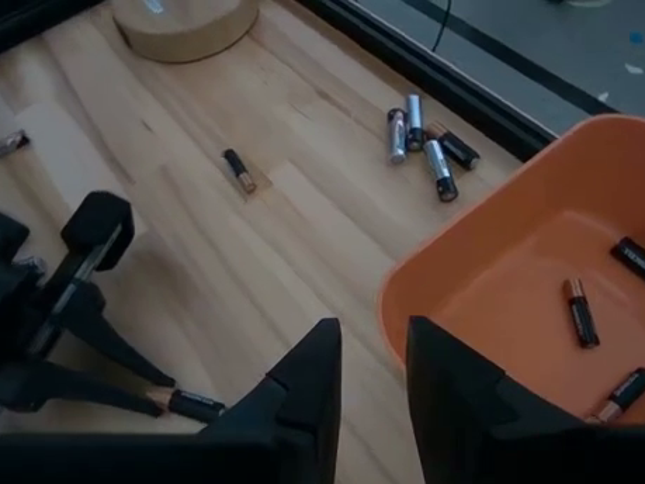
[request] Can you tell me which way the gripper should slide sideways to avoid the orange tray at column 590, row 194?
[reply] left
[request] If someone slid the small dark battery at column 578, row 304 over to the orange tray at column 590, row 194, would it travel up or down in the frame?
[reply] up
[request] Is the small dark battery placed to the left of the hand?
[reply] nope
